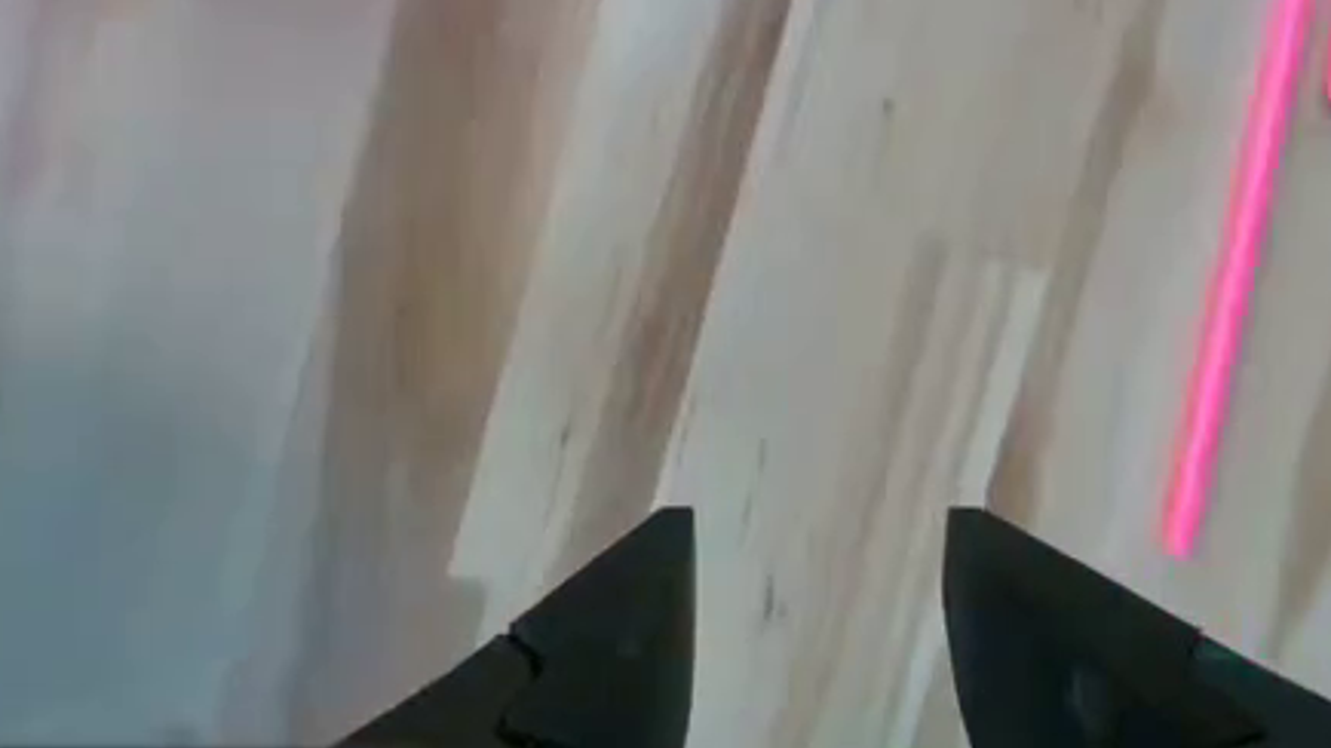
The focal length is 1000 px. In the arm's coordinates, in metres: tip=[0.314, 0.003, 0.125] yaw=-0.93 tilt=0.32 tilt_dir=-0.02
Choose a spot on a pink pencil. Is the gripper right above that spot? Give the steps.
Pink pencil: at (1268, 127)
Where the gripper would land: (671, 409)
Gap right in the image ≈ 0.169 m
Gap up in the image ≈ 0.076 m
Image right, in the arm's axes = (cos(yaw), sin(yaw)) = (cos(-0.93), sin(-0.93)) = (0.598, -0.802)
Image up, in the arm's axes = (-sin(yaw), cos(yaw)) = (0.802, 0.598)
Move = gap right × image right + gap up × image up = 0.169 × (0.598, -0.802) + 0.076 × (0.802, 0.598) = (0.162, -0.090) m
New position = tip + move = (0.314, 0.003) + (0.162, -0.090) = (0.476, -0.087) m
Length of the move = √(0.162² + (-0.090)²) = 0.185 m
Lined up (within 0.02 m)? 0.185 ≥ 0.02, so no
